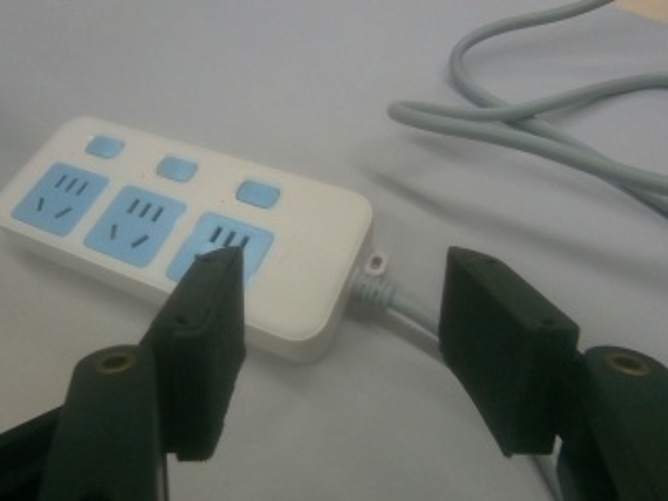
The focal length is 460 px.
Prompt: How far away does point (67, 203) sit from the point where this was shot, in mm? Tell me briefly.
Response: Point (67, 203) appears at a camera distance of 195 millimetres.

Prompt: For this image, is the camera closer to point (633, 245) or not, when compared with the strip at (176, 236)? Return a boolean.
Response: false

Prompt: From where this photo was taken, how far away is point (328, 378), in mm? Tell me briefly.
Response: Measured from the camera, point (328, 378) is 184 millimetres away.

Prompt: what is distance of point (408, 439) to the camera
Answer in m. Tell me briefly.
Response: Relative to the camera, point (408, 439) sits at a depth of 0.173 metres.

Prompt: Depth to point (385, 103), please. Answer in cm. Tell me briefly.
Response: The camera is separated from point (385, 103) by 26.2 centimetres.

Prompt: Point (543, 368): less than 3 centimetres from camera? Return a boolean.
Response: false

